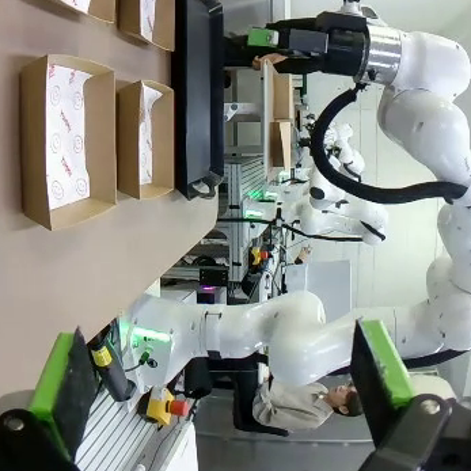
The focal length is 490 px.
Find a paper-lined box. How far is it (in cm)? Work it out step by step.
Location: (68, 91)
Edge pixels: (68, 56), (68, 225)
Size in the image = 225 - 56 = 169 px
Actual size ~ 15.9 cm
Depth = focal length * actual size / size in the image = 490 * 15.9 / 169 = 46.1 cm
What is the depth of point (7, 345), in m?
0.363
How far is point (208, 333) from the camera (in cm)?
99.4
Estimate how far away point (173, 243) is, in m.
0.839
